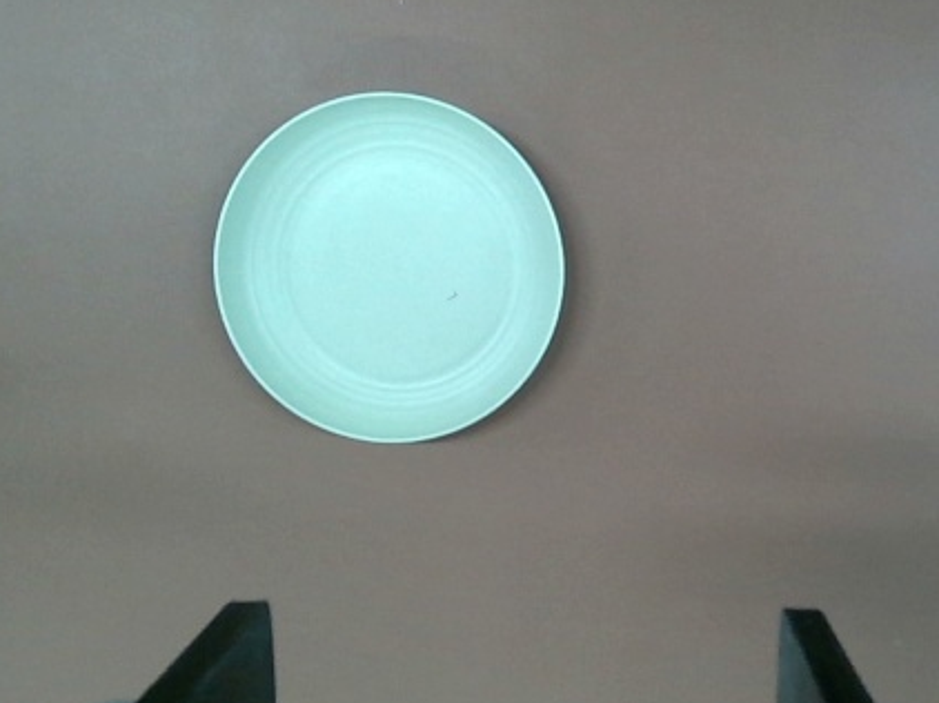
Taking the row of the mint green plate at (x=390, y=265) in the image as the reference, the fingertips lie below it.
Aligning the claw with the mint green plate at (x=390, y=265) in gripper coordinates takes 118 millimeters left and 43 millimeters up.
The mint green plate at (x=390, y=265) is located 437 millimeters from the end effector's fingertips.
